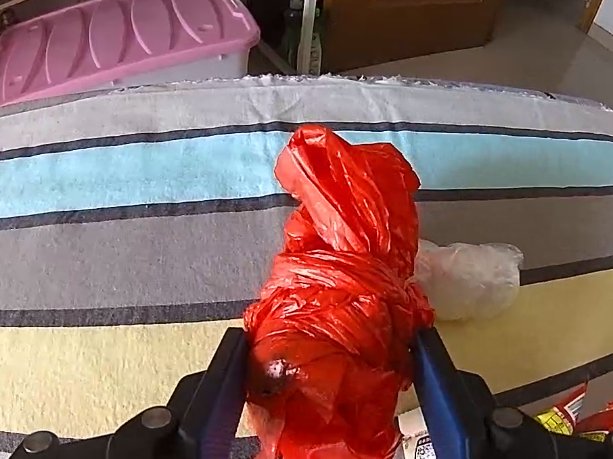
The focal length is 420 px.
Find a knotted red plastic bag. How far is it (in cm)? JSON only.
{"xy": [336, 316], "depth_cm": 10.4}
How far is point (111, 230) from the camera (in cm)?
16.4
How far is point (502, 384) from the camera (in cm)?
14.5
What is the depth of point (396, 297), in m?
0.11
